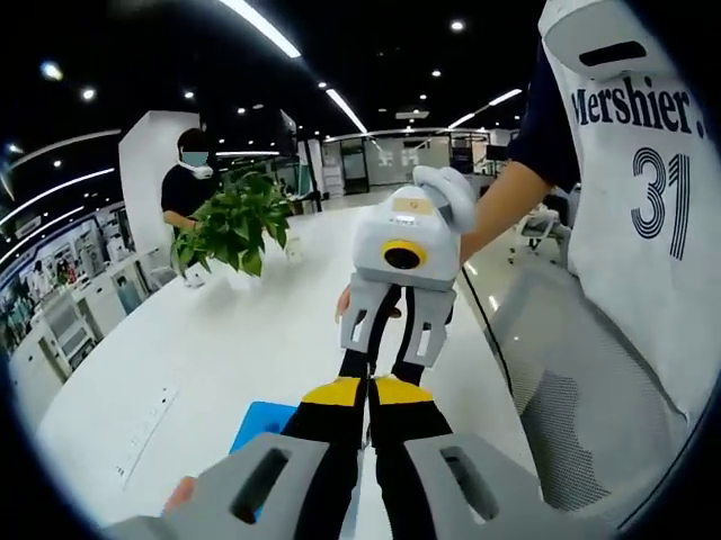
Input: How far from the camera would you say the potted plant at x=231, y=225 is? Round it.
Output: The camera is 53 cm from the potted plant at x=231, y=225.
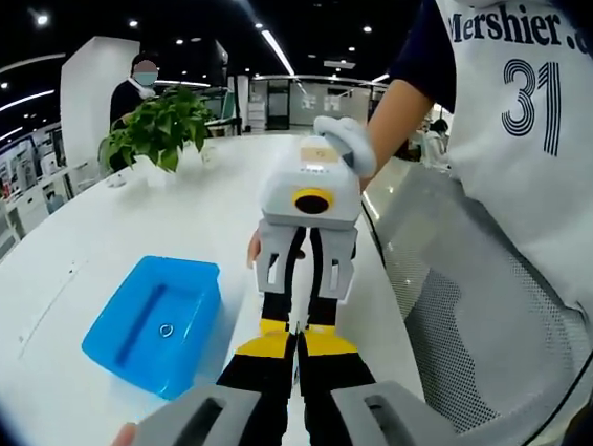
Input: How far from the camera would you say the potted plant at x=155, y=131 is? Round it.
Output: The camera is 50 cm from the potted plant at x=155, y=131.
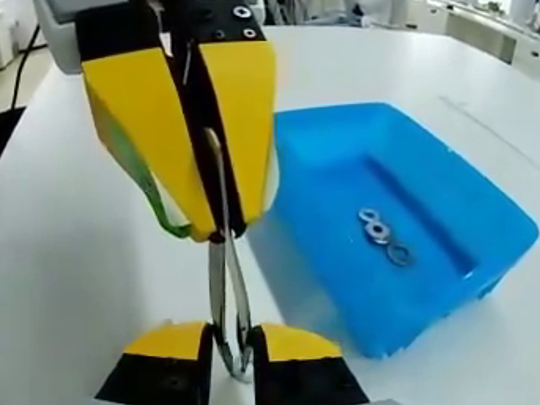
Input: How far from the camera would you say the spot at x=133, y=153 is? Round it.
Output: The camera is 7 cm from the spot at x=133, y=153.
